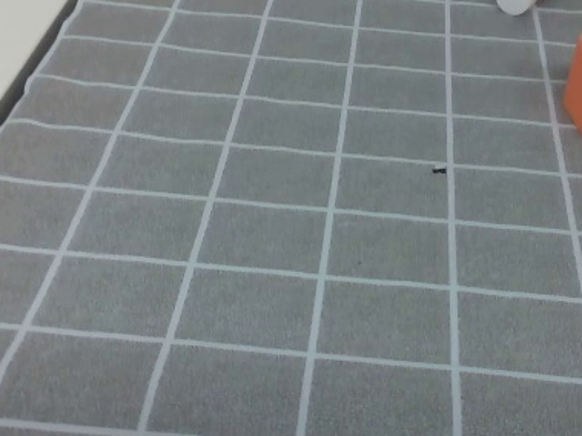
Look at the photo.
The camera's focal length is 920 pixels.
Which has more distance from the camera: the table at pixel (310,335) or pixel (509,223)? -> pixel (509,223)
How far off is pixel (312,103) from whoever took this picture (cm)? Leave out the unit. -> 44.7
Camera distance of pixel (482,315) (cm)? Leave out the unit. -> 33.3
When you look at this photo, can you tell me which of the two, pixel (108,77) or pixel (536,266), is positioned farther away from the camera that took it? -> pixel (108,77)
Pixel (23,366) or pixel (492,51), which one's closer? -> pixel (23,366)
